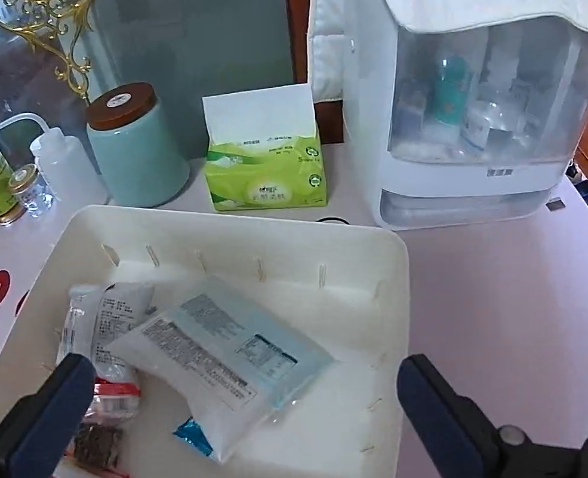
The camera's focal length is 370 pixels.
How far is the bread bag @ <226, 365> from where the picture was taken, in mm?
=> ~259mm
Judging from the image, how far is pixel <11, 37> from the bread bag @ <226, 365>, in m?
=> ~0.485m
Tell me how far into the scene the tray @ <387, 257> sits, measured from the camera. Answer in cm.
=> ~29.5cm
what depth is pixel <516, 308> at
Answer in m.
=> ~0.327m
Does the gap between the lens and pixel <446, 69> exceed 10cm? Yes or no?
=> yes
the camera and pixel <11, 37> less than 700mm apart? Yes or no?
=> yes
